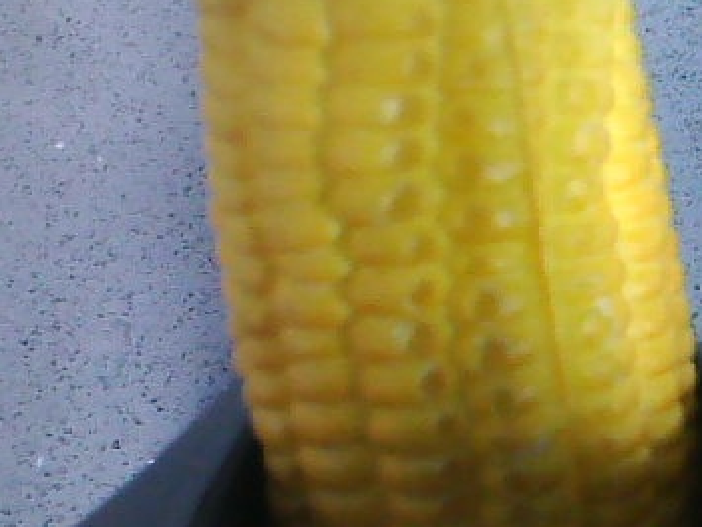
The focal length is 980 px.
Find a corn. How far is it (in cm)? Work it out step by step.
Position in the image: (442, 209)
Opposite edges: (214, 228), (665, 194)
Apparent span = sqrt((665 - 214)^2 + (228 - 194)^2) = 452 px
Real span: about 4.2 cm
Distance = focal length * real span / apparent span = 980 * 4.2 / 452 = 9.1 cm
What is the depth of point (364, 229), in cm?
8.4
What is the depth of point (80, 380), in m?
0.366
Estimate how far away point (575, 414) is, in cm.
8.8
